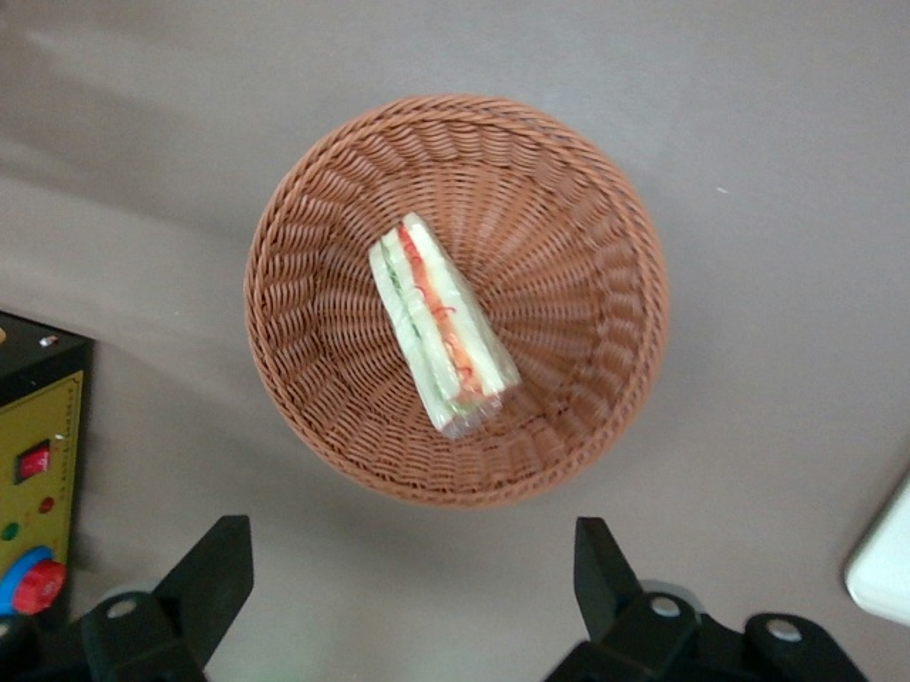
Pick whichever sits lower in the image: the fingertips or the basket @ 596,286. The fingertips.
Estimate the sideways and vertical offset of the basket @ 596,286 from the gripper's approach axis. Right: 4.5 inches; up: 2.2 inches.
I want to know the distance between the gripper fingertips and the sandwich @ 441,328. Around 7.3 inches.
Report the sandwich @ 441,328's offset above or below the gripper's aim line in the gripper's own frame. Up: 1.4 inches.
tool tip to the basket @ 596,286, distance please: Around 11.3 inches.
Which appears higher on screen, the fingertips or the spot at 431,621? The fingertips.
